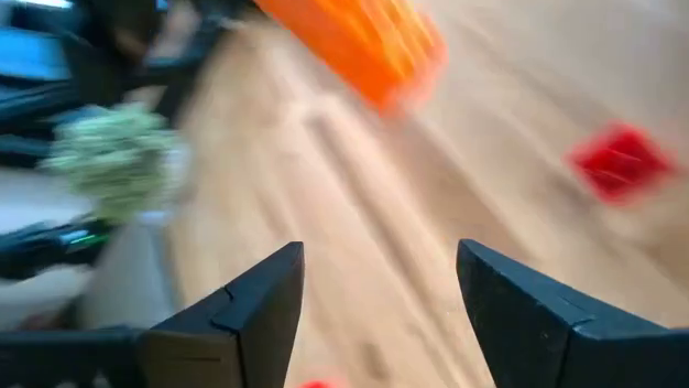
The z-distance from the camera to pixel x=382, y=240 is 29.6 centimetres.
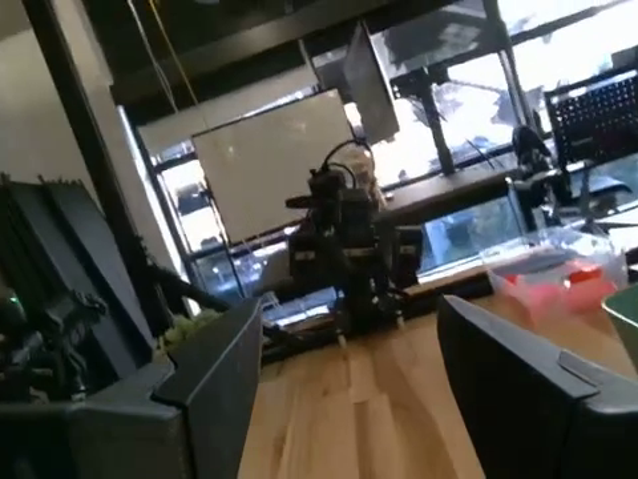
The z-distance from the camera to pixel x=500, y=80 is 360.6 centimetres.
